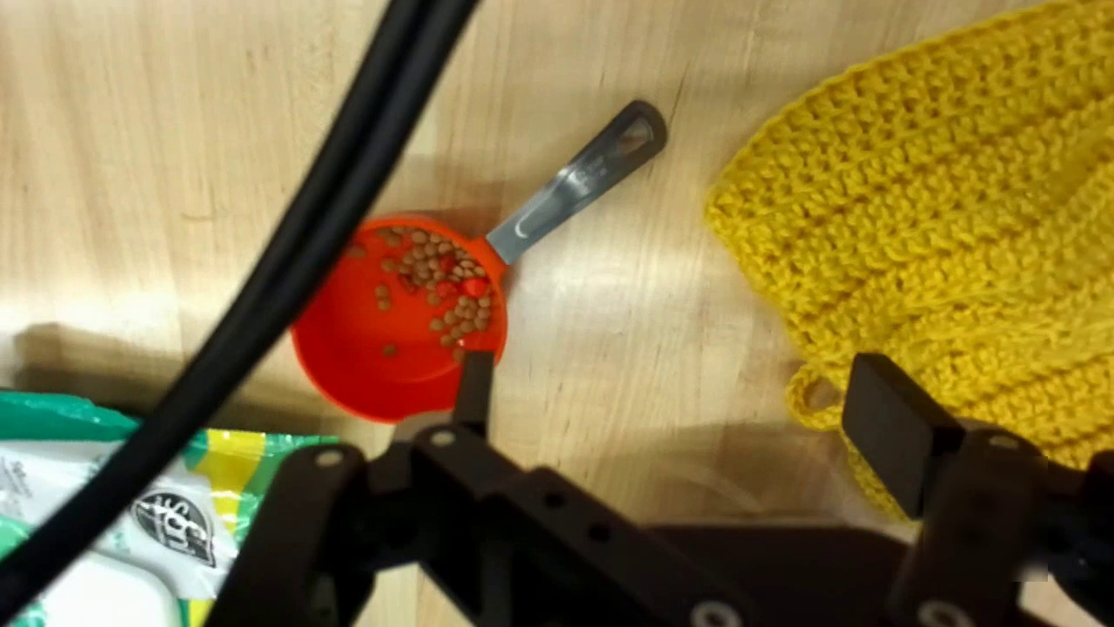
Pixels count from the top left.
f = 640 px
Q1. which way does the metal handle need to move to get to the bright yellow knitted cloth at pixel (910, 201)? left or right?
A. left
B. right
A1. B. right

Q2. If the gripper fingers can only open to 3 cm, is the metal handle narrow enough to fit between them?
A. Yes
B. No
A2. A. Yes

